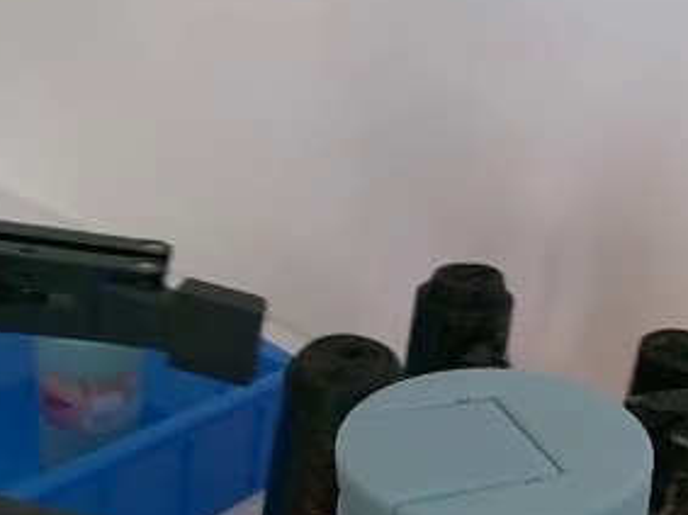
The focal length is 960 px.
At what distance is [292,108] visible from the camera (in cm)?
61.5

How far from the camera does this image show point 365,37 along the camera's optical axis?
0.569 meters

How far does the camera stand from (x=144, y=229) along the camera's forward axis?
728 millimetres

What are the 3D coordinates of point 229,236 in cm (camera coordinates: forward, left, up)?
(67.9, 7.7, 1.3)

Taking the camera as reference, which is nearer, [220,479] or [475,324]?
[475,324]

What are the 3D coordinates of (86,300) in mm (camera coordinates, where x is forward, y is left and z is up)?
(206, 53, -9)

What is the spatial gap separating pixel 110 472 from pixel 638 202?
28.8 centimetres

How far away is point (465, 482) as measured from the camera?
12.7 centimetres

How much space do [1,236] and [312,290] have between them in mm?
446

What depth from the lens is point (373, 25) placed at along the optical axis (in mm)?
564

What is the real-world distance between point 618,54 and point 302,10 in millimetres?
202

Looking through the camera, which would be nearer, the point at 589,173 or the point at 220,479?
the point at 220,479

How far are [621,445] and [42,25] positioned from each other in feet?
2.233

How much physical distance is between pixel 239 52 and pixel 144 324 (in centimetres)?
44.5

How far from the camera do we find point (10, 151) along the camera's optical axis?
2.633 ft

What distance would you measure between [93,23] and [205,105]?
0.111m

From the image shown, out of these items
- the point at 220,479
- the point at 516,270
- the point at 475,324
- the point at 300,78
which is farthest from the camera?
the point at 300,78

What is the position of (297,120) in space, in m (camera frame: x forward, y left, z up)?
(0.616, 0.027, 0.085)

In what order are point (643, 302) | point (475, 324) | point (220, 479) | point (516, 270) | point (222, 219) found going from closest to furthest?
1. point (475, 324)
2. point (220, 479)
3. point (643, 302)
4. point (516, 270)
5. point (222, 219)

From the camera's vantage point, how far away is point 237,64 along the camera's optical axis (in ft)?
2.082

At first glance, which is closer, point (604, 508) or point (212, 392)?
point (604, 508)

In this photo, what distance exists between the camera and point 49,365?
1.499 feet

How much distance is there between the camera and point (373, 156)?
58.7 centimetres
